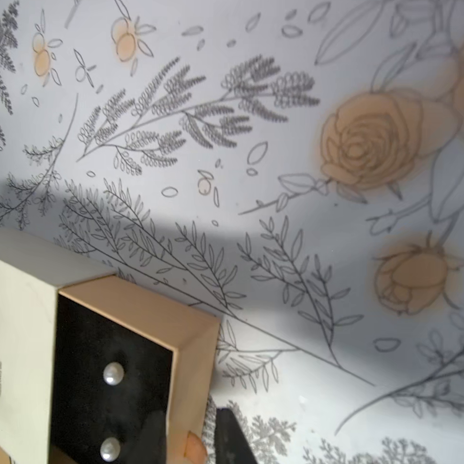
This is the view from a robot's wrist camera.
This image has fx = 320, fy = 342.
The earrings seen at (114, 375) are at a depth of 129 millimeters.
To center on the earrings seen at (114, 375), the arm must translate left.
